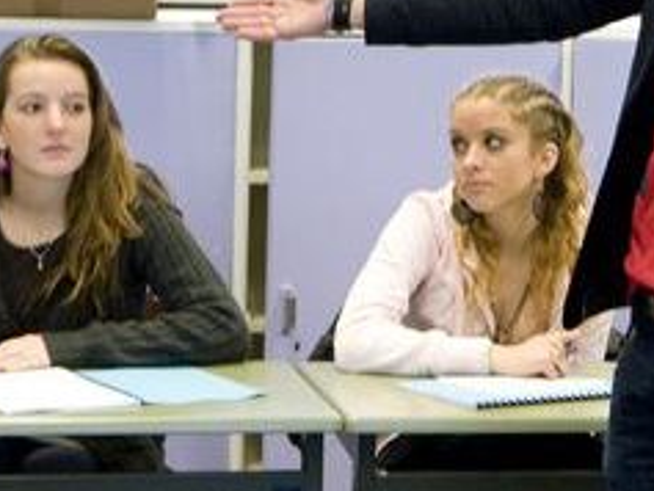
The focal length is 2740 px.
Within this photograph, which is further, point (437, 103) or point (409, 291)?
point (437, 103)

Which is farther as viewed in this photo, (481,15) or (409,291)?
(409,291)

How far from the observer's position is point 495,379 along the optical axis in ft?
13.9

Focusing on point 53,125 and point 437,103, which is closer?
point 53,125

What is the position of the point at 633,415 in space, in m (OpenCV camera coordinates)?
(0.38, 0.21, 3.42)

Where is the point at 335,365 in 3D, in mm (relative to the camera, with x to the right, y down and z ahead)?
(13, 191, 4366)

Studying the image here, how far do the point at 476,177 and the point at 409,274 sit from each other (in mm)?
187

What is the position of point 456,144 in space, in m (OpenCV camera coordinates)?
(0.21, -0.16, 4.41)

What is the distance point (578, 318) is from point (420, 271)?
94cm

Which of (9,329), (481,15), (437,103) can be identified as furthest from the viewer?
(437,103)

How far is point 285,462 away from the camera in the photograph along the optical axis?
216 inches

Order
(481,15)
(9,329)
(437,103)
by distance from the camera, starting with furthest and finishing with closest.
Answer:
(437,103) → (9,329) → (481,15)

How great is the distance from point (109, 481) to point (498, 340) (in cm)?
79

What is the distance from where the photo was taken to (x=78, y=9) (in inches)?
201

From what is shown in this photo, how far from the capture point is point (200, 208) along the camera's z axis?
5.18 m

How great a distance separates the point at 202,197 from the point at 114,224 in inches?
33.0

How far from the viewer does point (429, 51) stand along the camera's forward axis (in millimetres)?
5197

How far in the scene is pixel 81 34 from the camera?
5046mm

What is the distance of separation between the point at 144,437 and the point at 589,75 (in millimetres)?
1504

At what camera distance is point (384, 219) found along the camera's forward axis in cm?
523

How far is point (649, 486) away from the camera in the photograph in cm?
341

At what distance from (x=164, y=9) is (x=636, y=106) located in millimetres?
2200

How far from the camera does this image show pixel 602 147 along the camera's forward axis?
5.33 metres
